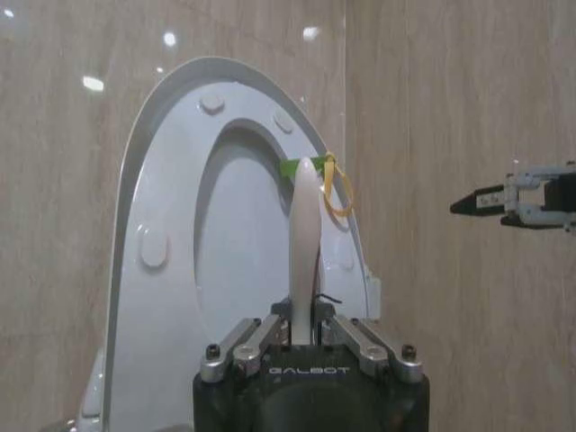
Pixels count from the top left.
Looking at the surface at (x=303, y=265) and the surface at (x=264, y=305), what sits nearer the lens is the surface at (x=303, y=265).
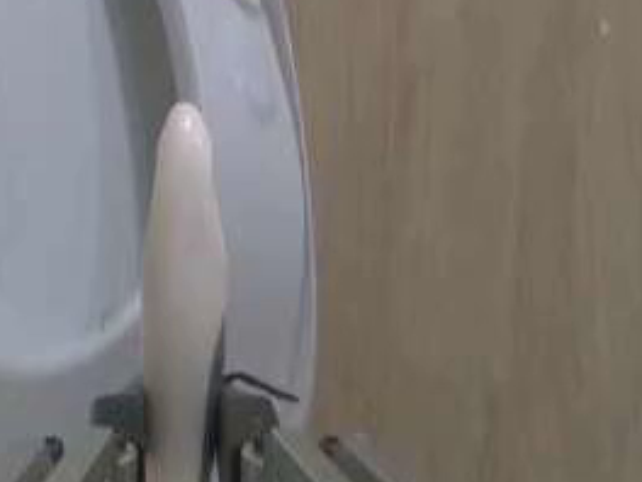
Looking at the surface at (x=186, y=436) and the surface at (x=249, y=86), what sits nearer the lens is the surface at (x=186, y=436).
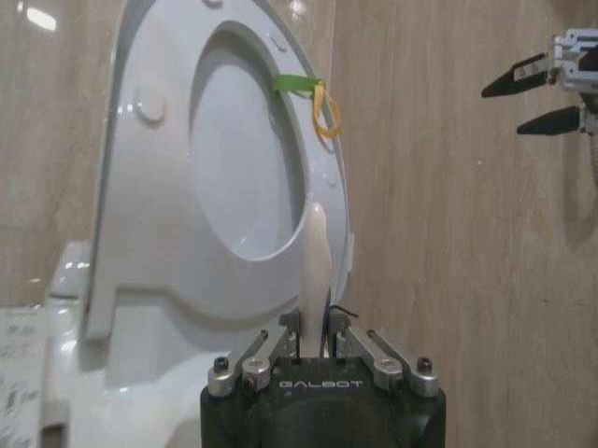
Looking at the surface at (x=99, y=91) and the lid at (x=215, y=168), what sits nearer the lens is the lid at (x=215, y=168).
